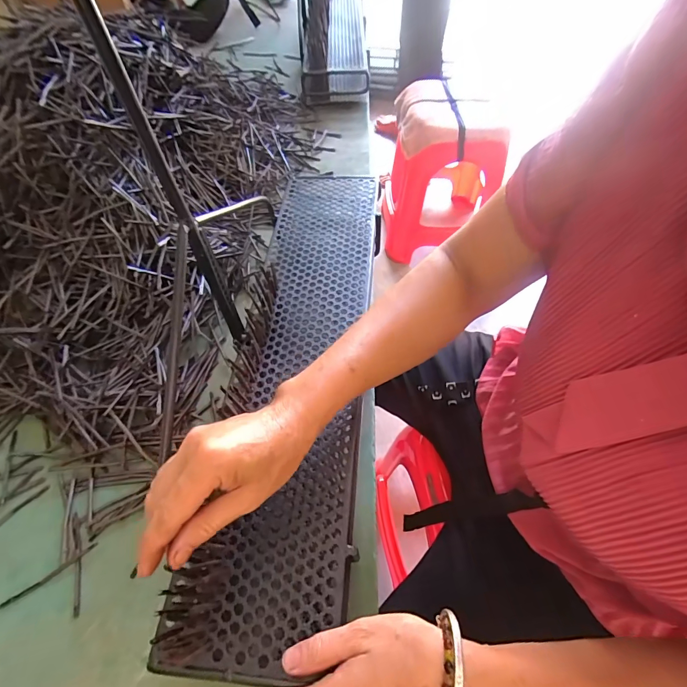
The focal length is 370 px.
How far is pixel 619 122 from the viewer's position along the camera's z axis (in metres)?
0.21

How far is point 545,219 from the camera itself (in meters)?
0.27

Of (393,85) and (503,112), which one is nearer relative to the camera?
(503,112)

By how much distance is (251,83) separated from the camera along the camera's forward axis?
0.96 meters

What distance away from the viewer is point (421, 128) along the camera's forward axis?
1.13 meters

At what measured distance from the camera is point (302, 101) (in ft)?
2.98

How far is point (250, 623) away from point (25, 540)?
29.0cm

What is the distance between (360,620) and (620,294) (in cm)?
28.4

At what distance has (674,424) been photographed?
0.21 m

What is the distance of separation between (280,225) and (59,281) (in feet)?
1.02

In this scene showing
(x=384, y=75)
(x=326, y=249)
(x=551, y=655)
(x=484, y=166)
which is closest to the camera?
(x=551, y=655)

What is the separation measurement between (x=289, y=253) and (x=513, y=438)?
35.8 centimetres

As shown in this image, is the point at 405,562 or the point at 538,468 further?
the point at 405,562

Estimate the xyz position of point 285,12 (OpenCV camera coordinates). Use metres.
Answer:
(-0.191, -1.091, 1.272)

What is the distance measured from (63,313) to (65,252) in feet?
0.32

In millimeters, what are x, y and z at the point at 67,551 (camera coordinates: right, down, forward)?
(-283, 215, 382)

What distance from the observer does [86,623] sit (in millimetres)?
348

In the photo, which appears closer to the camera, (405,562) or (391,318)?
(391,318)

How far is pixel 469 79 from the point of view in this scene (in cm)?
117.1

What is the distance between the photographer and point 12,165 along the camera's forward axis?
20.78 inches

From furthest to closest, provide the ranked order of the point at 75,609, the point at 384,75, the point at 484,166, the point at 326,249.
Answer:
the point at 384,75, the point at 484,166, the point at 326,249, the point at 75,609

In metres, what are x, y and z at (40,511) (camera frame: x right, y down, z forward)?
(-0.333, 0.185, 0.410)

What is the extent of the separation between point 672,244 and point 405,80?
2.54 m
